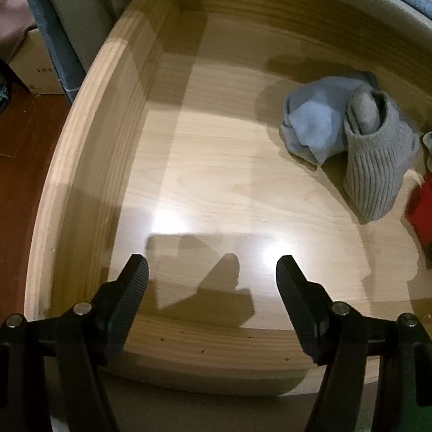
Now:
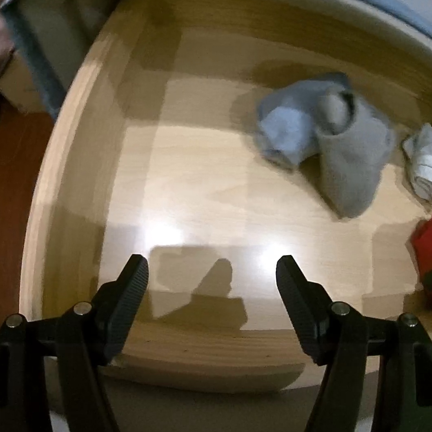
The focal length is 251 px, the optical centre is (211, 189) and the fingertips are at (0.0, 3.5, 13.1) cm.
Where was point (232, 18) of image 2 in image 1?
[263, 9]
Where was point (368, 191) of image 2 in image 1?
[391, 194]
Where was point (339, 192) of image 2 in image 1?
[362, 193]
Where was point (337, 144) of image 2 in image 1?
[365, 144]
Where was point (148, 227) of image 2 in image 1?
[164, 216]
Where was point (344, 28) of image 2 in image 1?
[377, 28]
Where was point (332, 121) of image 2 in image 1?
[362, 120]
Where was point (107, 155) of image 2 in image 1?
[126, 139]
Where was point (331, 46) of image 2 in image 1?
[359, 44]
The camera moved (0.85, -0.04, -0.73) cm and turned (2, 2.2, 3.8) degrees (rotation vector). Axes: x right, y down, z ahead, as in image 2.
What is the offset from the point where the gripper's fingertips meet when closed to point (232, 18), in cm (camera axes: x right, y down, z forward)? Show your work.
Same point in image 1: (263, 9)
Lens distortion: too large to triangulate
Depth by eye ≈ 20.8 cm
Right of the camera ≈ 2.2 cm
Down from the camera ≈ -17.0 cm
From the fingertips = (right, down, depth) - fingertips = (2.2, -17.0, 20.8) - (0.0, 3.5, 13.1) = (2.2, -20.5, 7.7) cm
If I closed now, would that point be between the fingertips? no
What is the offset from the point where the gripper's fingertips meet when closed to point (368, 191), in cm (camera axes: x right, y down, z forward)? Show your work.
Same point in image 1: (391, 194)
Lens distortion: too large to triangulate
Depth by eye ≈ 16.1 cm
Right of the camera ≈ 11.8 cm
Down from the camera ≈ 0.2 cm
From the fingertips = (right, down, depth) - fingertips = (11.8, 0.2, 16.1) - (0.0, 3.5, 13.1) = (11.8, -3.3, 3.0) cm
If I closed now, would that point be between the fingertips? no
